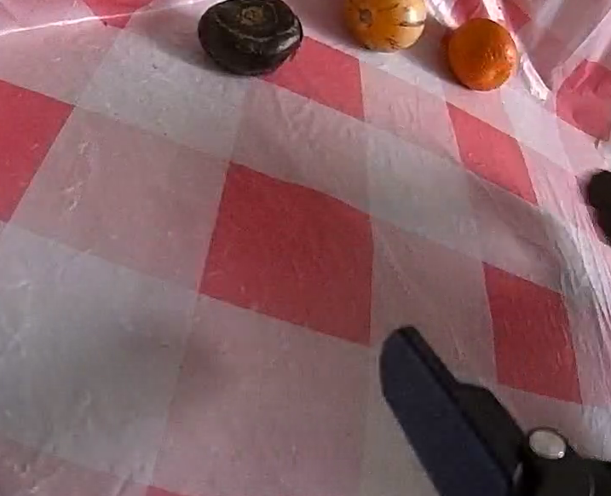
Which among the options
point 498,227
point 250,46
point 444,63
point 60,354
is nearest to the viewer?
point 60,354

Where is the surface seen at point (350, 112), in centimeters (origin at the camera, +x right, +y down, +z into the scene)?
(2.2, -6.0, 23.2)

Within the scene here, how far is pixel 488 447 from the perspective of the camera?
0.264 ft

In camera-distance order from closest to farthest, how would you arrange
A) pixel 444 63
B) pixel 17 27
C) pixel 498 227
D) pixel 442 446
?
pixel 442 446 → pixel 17 27 → pixel 498 227 → pixel 444 63

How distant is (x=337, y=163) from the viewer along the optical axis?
0.21 meters

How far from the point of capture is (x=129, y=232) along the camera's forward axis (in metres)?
0.14

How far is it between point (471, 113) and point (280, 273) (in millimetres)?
187

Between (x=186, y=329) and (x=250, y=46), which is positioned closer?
(x=186, y=329)

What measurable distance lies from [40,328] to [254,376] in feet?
0.19

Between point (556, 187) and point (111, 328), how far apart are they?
0.27 meters

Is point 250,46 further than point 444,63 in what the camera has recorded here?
No

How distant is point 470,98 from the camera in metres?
0.30

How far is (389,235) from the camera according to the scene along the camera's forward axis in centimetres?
19.5

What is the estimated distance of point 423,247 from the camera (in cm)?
20.1

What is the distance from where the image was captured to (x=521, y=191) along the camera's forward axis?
0.875 feet

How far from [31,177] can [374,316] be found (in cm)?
11.6

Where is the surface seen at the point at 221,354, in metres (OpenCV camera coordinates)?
(-0.022, 0.029, 0.138)

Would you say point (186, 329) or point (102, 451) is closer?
point (102, 451)

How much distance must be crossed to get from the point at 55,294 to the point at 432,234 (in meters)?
0.14

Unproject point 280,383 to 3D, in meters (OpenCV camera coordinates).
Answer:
(-0.006, 0.037, 0.141)

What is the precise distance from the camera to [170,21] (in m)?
0.21

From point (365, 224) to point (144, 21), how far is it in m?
0.13

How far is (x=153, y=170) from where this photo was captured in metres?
0.16
